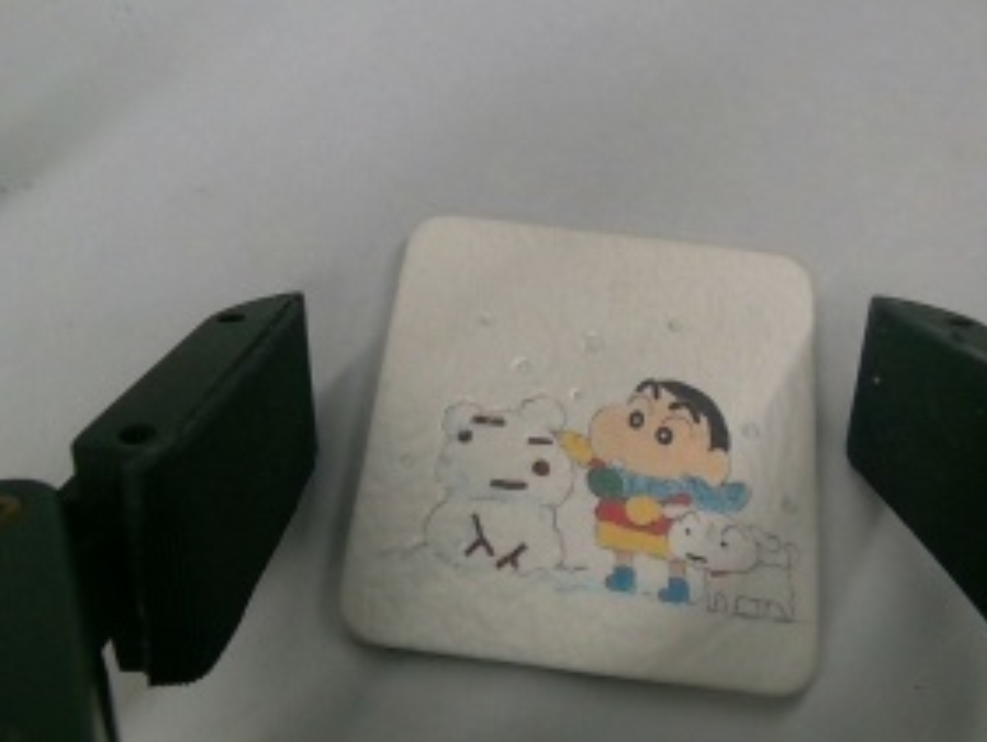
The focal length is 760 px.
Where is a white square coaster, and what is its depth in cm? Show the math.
Position in the image: (582, 537)
Edge pixels: (373, 427), (814, 479)
Apparent span = √((814 − 373)² + (479 − 427)²) = 444 px
True span ≈ 5.9 cm
Depth = focal length × true span ÷ apparent span = 760 × 5.9 ÷ 444 = 10.1 cm
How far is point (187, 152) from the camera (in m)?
0.114
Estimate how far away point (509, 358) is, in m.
0.105
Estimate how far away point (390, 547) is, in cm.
9.6
